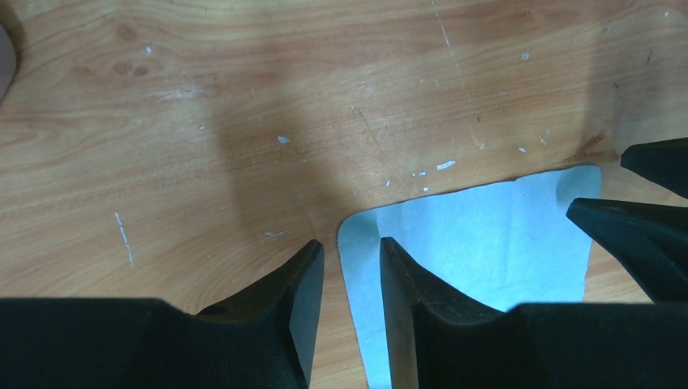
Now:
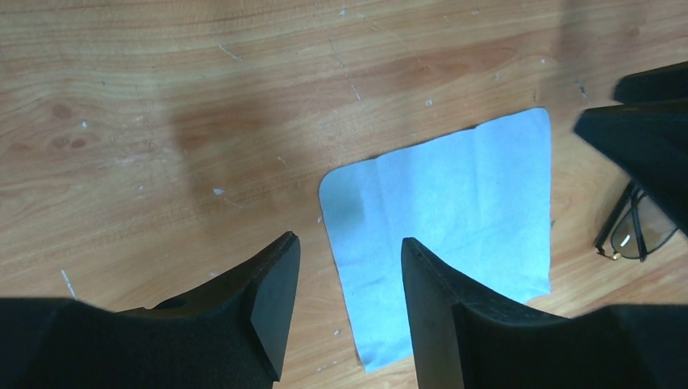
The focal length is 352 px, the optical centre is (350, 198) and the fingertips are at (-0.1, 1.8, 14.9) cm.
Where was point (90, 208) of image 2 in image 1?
[148, 146]
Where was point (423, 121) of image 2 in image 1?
[514, 78]
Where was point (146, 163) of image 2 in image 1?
[210, 99]
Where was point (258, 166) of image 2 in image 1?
[328, 114]
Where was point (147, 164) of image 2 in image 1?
[210, 101]
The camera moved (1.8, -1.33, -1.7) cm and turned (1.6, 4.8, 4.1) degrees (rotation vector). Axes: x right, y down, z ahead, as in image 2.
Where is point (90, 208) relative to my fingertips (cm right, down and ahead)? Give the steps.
Same point in image 1: (148, 146)
Lens distortion: small
With the camera's turn undone = (148, 146) rotated by (-1.6, -4.8, -4.1) degrees = (104, 170)
Disparity in y = 170 − 208 = -38 px
Pixels from centre = 170 − 198 = -28 px
Depth = (focal length × move down − pixels from centre × move ahead) / disparity = (352 × (-1.33) − (-28) × (-1.7)) / (-38) = (-468.16 − 47.6) / (-38) = -515.76 / (-38) = 13.6 cm
Right of the camera ≈ -10.2 cm
Down from the camera ≈ 0.4 cm
Offset = (right, down, depth) − fingertips = (-10.2, 0.4, 13.6) − (-0.1, 1.8, 14.9) = (-10.1, -1.4, -1.3) cm
Between the fingers? no
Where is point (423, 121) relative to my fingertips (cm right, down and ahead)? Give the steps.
Same point in image 1: (514, 78)
Lens distortion: small
With the camera's turn undone = (514, 78) rotated by (-1.6, -4.8, -4.1) degrees = (470, 83)
Disparity in x = 470 − 423 = 47 px
Pixels from centre = 470 − 350 = 120 px
Depth = (focal length × move right − pixels from centre × move ahead) / disparity = (352 × 1.8 − 120 × (-1.7)) / 47 = (633.6 − (-204)) / 47 = 837.6 / 47 = 17.8 cm
Right of the camera = (x − centre x) × depth / focal length = (423 − 350) × 17.8 / 352 = 3.7 cm
Down from the camera = (y − centre y) × depth / focal length = (121 − 198) × 17.8 / 352 = -3.9 cm
Offset = (right, down, depth) − fingertips = (3.7, -3.9, 17.8) − (-0.1, 1.8, 14.9) = (3.8, -5.7, 2.9) cm
Between the fingers? no
